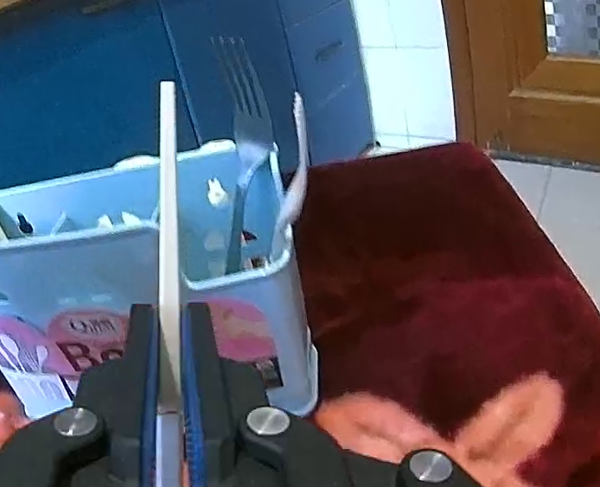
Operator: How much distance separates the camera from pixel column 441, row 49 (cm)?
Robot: The depth is 148.3 centimetres.
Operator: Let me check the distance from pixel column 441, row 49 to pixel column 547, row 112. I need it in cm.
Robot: Somewhere around 37.1 centimetres.
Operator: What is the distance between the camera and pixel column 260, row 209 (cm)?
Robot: Its depth is about 27.4 centimetres.
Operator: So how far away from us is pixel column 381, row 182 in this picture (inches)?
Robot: Approximately 19.3 inches.
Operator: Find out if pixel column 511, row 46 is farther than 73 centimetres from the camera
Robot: yes
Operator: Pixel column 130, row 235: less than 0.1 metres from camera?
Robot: no
